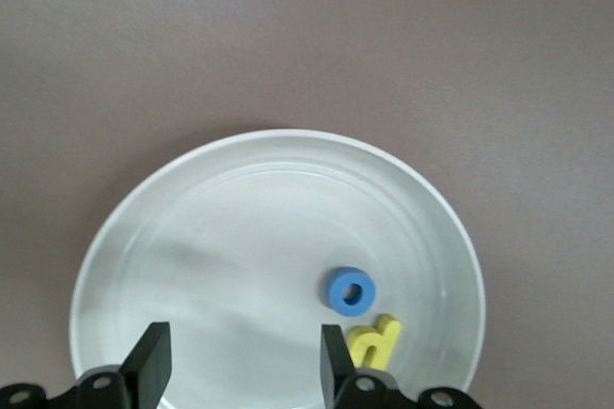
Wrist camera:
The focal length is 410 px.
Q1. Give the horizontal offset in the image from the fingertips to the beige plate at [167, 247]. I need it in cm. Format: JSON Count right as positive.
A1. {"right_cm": -4.1}

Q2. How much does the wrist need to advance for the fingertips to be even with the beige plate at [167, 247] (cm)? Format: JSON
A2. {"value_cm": 4.2}

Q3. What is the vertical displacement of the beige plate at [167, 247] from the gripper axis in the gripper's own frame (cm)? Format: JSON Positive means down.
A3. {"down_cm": -3.0}

